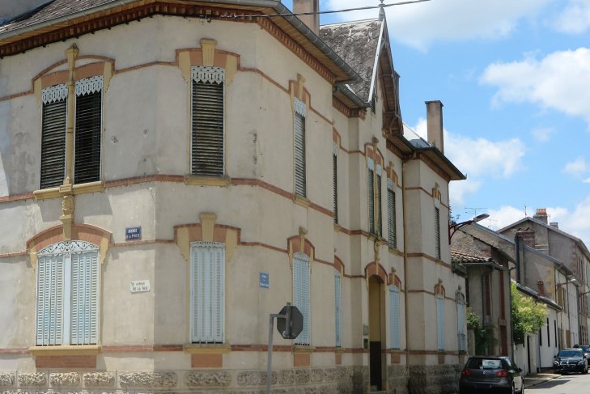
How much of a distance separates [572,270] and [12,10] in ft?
222

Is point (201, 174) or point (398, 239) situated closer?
point (201, 174)

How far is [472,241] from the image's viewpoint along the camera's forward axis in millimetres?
46855

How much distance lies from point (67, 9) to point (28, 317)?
651cm

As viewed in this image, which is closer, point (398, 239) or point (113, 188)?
point (113, 188)

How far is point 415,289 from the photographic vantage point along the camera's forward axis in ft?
98.5

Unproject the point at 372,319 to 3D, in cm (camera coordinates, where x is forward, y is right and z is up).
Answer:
(2661, 241, -382)

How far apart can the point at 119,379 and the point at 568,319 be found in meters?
63.9

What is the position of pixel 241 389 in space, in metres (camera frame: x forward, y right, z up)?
(16.05, -1.00, -3.61)

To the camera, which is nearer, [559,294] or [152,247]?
[152,247]

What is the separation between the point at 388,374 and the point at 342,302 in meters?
4.94

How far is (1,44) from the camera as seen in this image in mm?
18525

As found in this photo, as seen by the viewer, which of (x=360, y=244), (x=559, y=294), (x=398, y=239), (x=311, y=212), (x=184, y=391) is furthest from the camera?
(x=559, y=294)

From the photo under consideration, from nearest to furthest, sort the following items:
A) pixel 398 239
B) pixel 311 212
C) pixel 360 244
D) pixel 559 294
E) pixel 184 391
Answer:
pixel 184 391 → pixel 311 212 → pixel 360 244 → pixel 398 239 → pixel 559 294

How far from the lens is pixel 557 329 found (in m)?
66.1

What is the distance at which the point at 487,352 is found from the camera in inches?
1673

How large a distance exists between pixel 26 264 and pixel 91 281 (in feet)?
6.34

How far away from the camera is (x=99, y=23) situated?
17.3 metres

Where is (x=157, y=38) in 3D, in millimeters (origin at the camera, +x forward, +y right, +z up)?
(16673, -2691, 3103)

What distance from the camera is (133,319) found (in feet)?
52.5

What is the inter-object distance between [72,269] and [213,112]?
4.21 metres

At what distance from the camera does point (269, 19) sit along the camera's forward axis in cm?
1780

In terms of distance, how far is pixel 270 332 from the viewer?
51.2 ft
